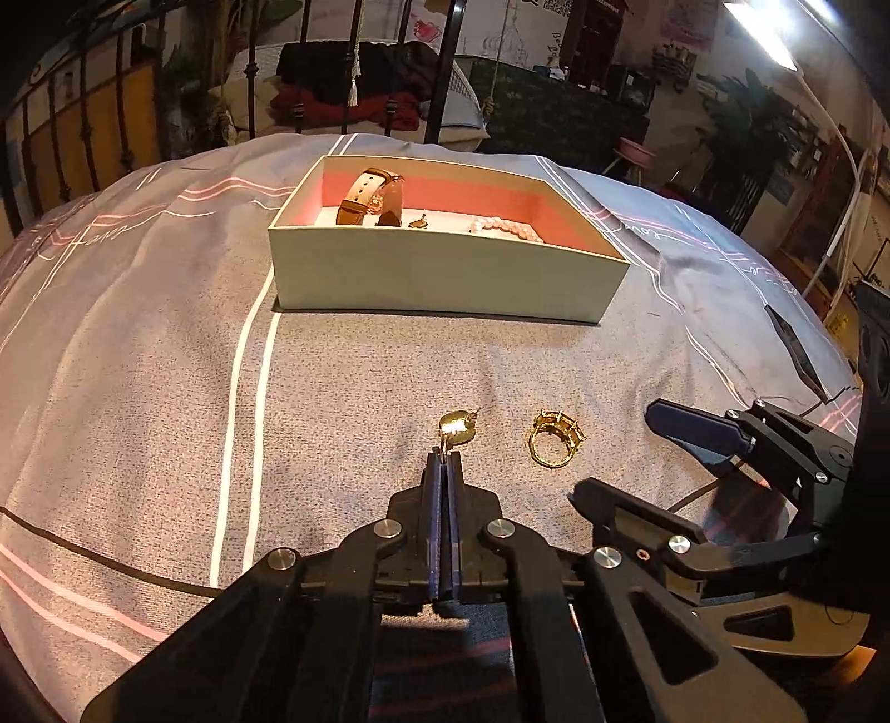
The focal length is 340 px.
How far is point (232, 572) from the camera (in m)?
0.079
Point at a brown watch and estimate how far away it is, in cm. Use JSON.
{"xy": [362, 196], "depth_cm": 17.4}
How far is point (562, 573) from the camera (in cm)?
6.9
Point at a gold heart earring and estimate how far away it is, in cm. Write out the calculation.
Position in the image: (458, 427)
Edges: (439, 433), (475, 425)
Size in pixels = √((475 - 439)² + (433 - 425)²) = 37 px
True size ≈ 1.5 cm
Distance from the camera = focal length · true size / size in pixels = 340 · 1.5 / 37 = 13.8 cm
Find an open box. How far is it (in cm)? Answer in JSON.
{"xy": [445, 278], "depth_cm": 17.0}
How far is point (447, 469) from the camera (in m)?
0.109
